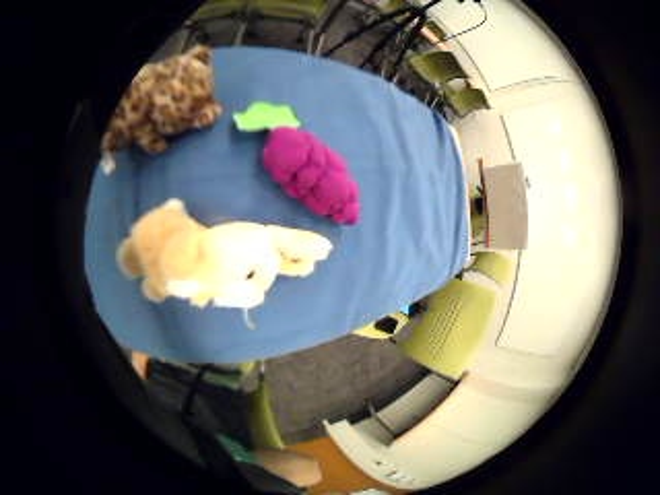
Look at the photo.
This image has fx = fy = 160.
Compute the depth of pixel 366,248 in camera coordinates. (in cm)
20.4 cm

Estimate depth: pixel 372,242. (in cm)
20.8 cm

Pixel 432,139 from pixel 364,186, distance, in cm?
24.3 cm

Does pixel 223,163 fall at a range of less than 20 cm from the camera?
yes

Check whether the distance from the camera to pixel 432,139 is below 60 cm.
yes

